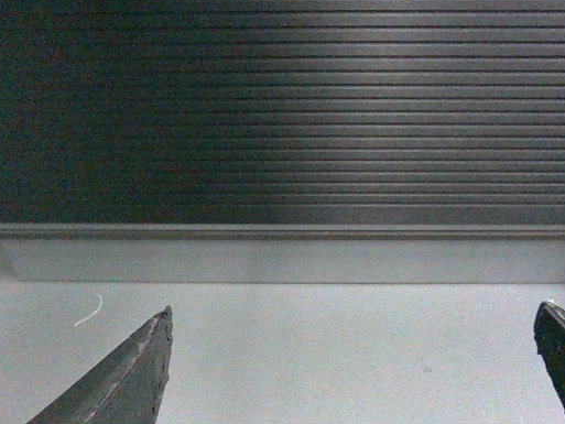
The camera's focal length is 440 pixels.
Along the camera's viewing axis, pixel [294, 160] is 81 cm out.
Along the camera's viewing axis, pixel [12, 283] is 109 cm out.
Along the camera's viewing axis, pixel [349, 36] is 70 cm out.
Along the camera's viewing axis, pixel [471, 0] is 66 cm out.
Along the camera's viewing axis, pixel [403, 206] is 84 cm out.
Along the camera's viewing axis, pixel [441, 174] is 81 cm out.
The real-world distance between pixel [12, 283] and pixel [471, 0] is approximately 112 cm.
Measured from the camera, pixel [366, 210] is 86 cm away.
